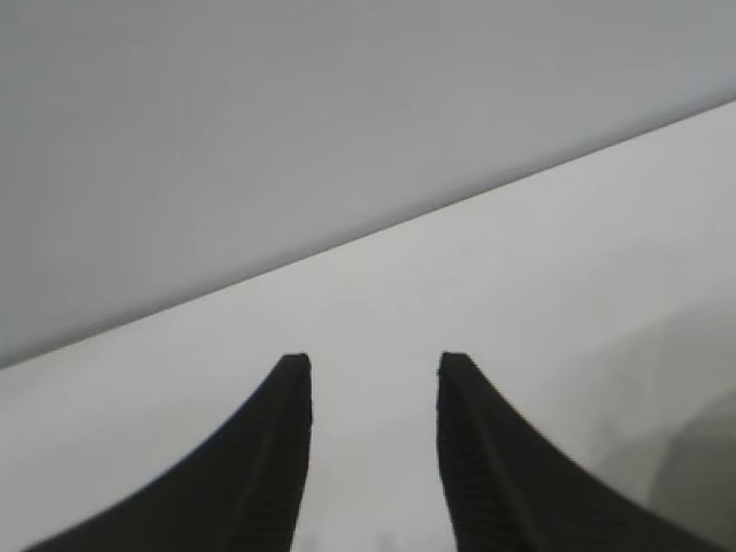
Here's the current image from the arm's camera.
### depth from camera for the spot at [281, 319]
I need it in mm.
360 mm

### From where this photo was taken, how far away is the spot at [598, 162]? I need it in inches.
16.6 in

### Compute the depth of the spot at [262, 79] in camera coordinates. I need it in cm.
30.9 cm

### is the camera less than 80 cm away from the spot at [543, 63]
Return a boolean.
true

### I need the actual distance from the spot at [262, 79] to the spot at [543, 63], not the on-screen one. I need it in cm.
17.8 cm

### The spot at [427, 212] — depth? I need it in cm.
41.7 cm

